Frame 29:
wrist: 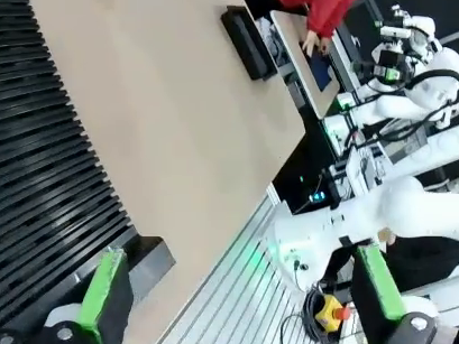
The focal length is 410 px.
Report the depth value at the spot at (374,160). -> 2705 mm
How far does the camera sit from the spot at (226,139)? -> 673 mm
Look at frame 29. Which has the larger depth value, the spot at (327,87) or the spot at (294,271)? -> the spot at (327,87)
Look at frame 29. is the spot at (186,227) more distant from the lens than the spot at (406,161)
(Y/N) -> N
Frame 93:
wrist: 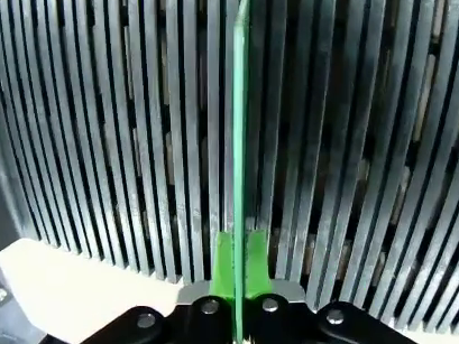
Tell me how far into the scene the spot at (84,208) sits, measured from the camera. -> 201 mm
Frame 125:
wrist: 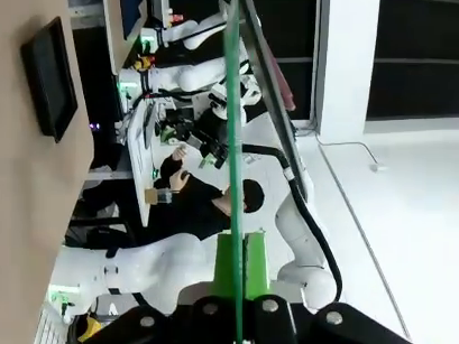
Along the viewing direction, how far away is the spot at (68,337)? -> 964 mm
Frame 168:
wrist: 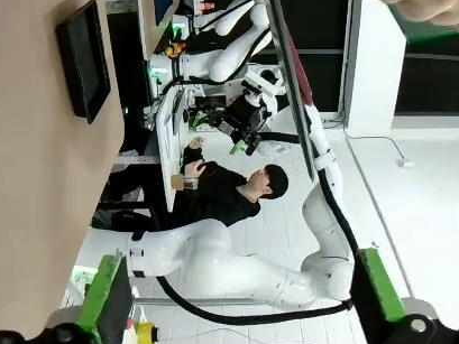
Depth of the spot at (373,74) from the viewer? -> 4721 mm
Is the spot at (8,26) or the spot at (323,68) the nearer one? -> the spot at (8,26)
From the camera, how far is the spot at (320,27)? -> 4585 mm
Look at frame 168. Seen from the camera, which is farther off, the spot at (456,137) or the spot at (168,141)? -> the spot at (456,137)
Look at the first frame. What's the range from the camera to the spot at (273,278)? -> 963 mm
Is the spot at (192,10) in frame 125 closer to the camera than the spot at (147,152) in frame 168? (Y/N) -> N
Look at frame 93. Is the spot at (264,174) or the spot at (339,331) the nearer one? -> the spot at (339,331)
